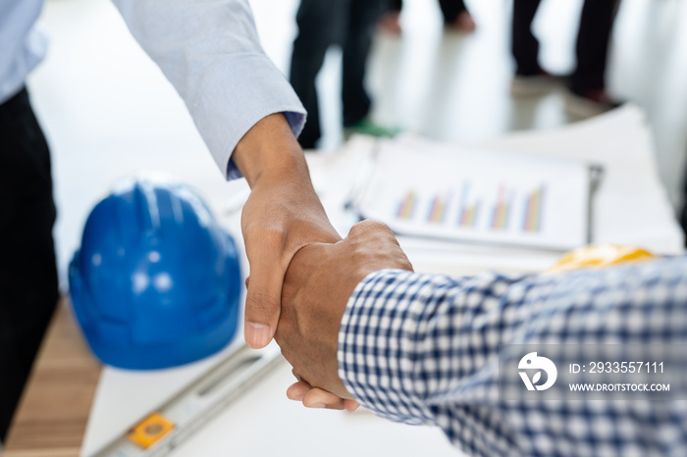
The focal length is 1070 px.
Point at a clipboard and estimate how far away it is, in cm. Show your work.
Pixel: (477, 194)
Edges: (357, 182), (591, 206)
Span in pixels = √((591 - 357)² + (206 - 182)²) = 235 px
Actual span ≈ 30.4 cm
Distance from the camera = focal length · actual span / span in pixels = 1070 · 30.4 / 235 = 138.4 cm
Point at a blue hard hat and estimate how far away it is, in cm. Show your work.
Pixel: (155, 279)
Edges: (147, 180), (163, 367)
Span in pixels = √((163 - 147)² + (367 - 180)²) = 188 px
Actual span ≈ 20.0 cm
Distance from the camera = focal length · actual span / span in pixels = 1070 · 20.0 / 188 = 113.8 cm
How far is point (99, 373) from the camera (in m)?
1.173
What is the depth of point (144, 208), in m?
1.145
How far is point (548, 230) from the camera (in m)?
1.310
